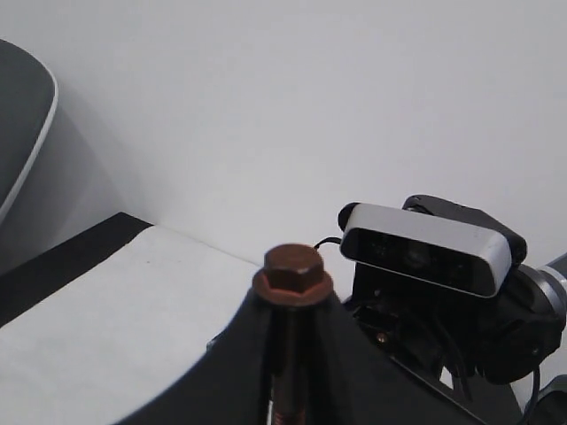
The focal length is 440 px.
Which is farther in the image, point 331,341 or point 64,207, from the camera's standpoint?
point 64,207

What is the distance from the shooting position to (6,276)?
597mm

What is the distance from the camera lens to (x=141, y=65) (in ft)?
2.319

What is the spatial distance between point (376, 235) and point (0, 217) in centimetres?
64.4

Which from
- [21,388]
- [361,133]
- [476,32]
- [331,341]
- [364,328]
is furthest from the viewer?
[361,133]

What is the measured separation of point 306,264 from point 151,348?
521 millimetres

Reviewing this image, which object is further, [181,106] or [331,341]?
[181,106]

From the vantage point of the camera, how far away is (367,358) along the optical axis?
0.267ft

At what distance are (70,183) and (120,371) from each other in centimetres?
45.1

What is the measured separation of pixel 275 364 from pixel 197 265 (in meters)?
0.678

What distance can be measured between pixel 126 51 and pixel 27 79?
0.503ft

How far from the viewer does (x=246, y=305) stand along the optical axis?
4.00 inches

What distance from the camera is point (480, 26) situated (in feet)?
1.827

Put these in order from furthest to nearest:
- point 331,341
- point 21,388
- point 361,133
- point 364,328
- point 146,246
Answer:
point 146,246, point 361,133, point 21,388, point 364,328, point 331,341

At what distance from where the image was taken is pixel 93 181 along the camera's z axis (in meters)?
0.822

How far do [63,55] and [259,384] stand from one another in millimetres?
799

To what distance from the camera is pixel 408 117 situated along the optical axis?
62.2 cm

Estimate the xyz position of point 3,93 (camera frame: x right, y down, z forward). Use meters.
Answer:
(-0.427, -0.152, 0.672)

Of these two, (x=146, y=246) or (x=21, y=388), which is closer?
(x=21, y=388)

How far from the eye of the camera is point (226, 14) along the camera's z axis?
63.7 cm

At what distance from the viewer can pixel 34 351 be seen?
0.496 meters

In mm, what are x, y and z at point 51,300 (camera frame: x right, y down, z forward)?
(-303, 140, 577)

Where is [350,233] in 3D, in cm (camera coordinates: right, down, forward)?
(3.3, 2.0, 21.7)
